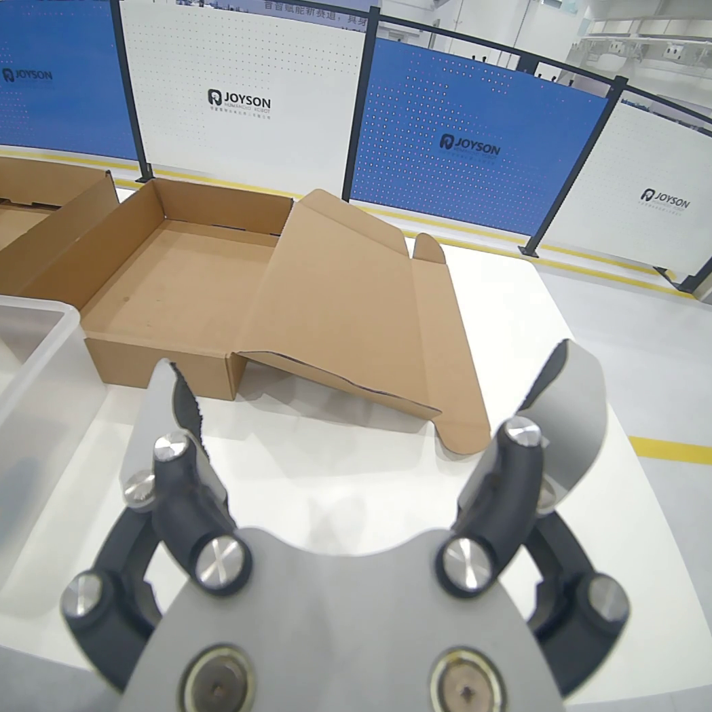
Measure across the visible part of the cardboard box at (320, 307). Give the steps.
True size: about 48.0 cm
Opposite edges: (60, 255), (465, 337)
Size in pixels = sqrt((465 - 60)^2 + (337 - 255)^2) = 413 px
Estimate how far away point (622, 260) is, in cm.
257.8
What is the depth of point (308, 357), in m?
0.30
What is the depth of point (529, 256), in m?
2.37
